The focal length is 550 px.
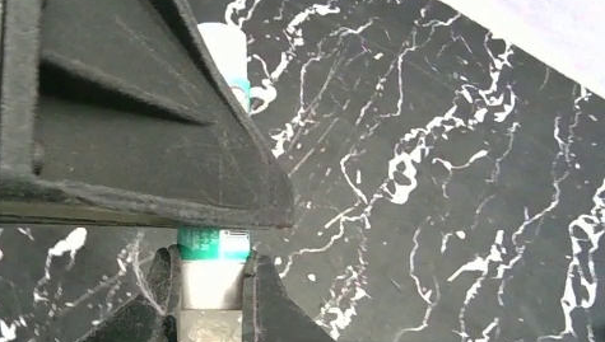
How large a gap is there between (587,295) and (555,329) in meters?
0.043

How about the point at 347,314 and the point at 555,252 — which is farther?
the point at 555,252

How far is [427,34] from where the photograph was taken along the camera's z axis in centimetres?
50.4

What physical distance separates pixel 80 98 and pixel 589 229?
0.465 metres

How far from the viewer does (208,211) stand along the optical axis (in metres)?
0.118

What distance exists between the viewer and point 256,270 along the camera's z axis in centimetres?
12.6

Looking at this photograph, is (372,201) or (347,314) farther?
(372,201)

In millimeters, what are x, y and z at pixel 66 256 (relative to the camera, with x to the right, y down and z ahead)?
(-159, 58, 357)

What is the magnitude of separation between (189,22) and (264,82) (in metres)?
0.329

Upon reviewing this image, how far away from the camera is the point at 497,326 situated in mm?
418

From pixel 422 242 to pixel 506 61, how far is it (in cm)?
19.6

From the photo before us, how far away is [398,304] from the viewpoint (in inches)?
15.94

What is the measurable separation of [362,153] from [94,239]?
0.213m

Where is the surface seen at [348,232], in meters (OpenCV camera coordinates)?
(0.033, 0.046, 0.416)

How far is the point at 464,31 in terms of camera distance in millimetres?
517

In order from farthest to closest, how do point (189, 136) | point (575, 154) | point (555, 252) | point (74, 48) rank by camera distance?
1. point (575, 154)
2. point (555, 252)
3. point (189, 136)
4. point (74, 48)

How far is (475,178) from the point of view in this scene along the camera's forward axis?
0.462 m

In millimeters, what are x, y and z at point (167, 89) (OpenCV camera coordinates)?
(-29, -17, 115)

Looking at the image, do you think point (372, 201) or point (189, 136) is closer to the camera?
point (189, 136)

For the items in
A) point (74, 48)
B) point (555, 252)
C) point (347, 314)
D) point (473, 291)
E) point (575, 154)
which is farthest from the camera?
point (575, 154)

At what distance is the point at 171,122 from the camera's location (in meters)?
0.116

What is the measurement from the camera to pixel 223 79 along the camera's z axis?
12.7 cm

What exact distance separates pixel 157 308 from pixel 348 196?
1.098ft
